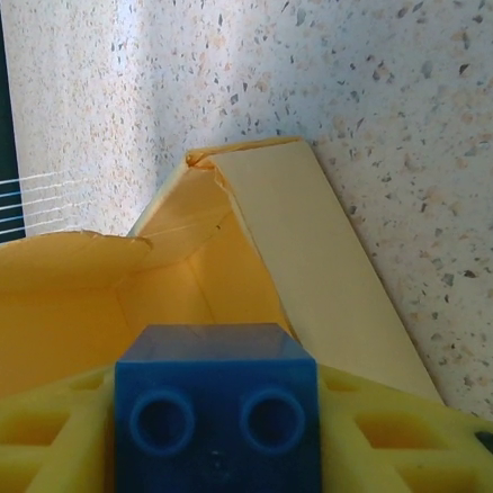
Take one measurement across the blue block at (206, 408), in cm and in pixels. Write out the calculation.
True size ≈ 3.1 cm
Edge pixels: (115, 408), (317, 408)
Size in the image = 317 − 115 = 202 px
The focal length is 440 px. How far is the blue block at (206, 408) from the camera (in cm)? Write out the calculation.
Depth = focal length × true size ÷ size in the image = 440 × 3.1 ÷ 202 = 6.8 cm
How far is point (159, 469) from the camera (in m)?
0.066
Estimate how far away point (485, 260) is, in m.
0.100
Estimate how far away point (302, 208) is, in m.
0.119
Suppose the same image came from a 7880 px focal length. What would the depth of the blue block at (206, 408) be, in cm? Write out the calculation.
Depth = focal length × true size ÷ size in the image = 7880 × 3.1 ÷ 202 = 120.9 cm
